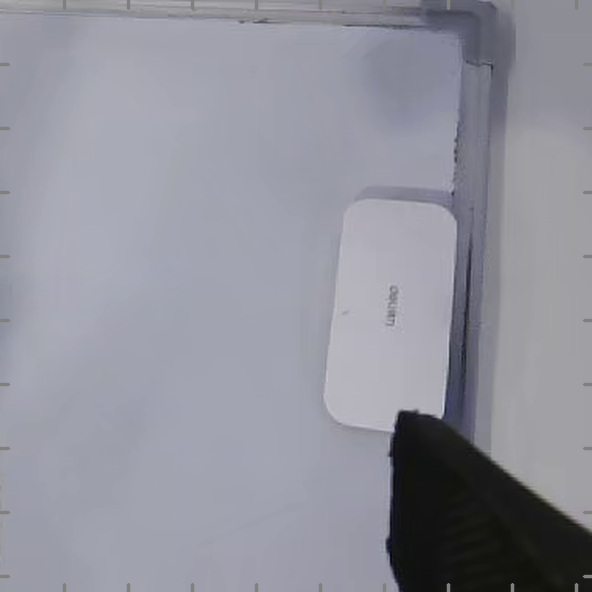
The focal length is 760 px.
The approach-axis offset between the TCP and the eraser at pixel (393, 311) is 28.4cm.
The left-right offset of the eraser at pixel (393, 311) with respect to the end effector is 12.0cm to the right.
